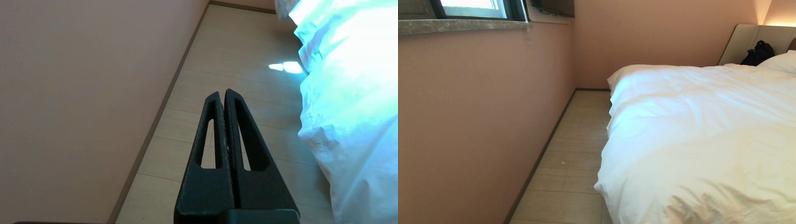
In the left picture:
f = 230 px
Where along the depth axis is the duvet near (x=362, y=84), counting from the camera? -> about 592 millimetres
Pixel (x=150, y=82) — depth? -> about 934 millimetres
Which of these two is further from the camera: pixel (x=44, y=65), pixel (x=341, y=145)? -> pixel (x=341, y=145)
I need to know if pixel (x=53, y=54) is closer than 280 millimetres to the camera. (yes/no) -> no
is pixel (x=235, y=26) further away than 1000 millimetres from cam
(yes/no) -> yes
How far away from the viewer does pixel (x=128, y=58) sit? -> about 694 millimetres
Now find how far the duvet near (x=362, y=84) is from pixel (x=235, y=26). -> about 1698 millimetres
What is the direct line distance between pixel (x=150, y=82) and pixel (x=128, y=58)? -> about 245 millimetres
